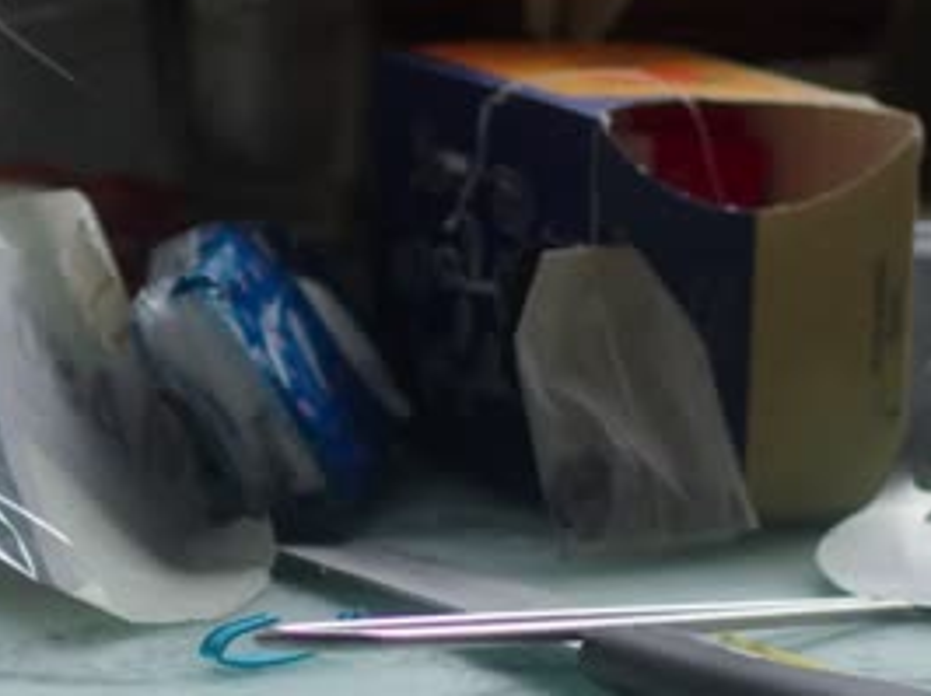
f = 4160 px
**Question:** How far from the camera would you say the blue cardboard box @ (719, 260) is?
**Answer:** 89 centimetres

